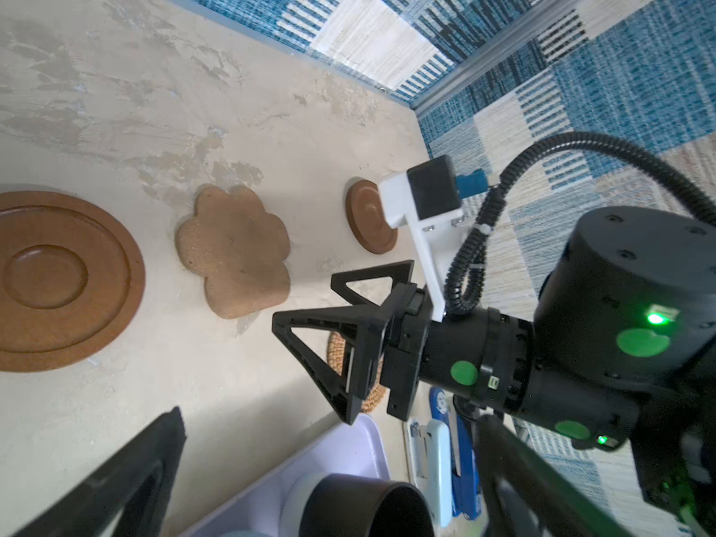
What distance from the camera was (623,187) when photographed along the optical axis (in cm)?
55.9

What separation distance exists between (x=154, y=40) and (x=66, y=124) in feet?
0.427

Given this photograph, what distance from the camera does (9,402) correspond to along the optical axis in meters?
0.157

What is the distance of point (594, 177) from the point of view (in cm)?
58.0

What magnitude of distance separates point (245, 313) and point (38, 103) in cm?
21.7

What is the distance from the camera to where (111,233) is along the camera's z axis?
0.670 ft

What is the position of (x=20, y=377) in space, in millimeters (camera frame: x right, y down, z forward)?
(-204, 62, 162)

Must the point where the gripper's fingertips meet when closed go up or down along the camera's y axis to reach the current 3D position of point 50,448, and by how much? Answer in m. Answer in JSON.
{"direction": "down", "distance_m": 0.054}

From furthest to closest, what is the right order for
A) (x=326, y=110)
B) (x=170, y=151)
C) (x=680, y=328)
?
(x=326, y=110) → (x=170, y=151) → (x=680, y=328)

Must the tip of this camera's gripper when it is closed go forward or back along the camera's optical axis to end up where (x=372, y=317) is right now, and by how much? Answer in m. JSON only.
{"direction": "forward", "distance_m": 0.069}

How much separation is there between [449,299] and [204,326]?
0.653 ft

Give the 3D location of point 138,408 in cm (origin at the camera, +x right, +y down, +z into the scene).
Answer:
(-15.8, 9.4, 20.3)

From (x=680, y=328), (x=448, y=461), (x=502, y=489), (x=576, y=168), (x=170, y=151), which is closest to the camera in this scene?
(x=502, y=489)

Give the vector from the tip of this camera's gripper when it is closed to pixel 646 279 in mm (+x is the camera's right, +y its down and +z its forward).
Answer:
(118, -45, 30)

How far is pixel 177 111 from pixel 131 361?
0.720ft

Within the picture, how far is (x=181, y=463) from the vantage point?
215mm

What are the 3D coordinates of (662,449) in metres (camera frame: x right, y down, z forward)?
(0.148, 0.082, 0.167)

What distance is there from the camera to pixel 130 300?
0.204 meters

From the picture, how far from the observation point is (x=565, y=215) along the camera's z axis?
2.013ft

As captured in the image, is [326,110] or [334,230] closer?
[334,230]

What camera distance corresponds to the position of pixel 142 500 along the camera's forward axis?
0.247 ft

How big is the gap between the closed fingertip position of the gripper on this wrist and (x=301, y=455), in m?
0.223

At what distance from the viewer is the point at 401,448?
15.59 inches

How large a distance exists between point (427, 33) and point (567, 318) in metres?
0.578

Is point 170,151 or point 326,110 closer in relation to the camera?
point 170,151

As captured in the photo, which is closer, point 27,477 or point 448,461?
point 27,477

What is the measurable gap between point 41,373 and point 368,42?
0.595 m
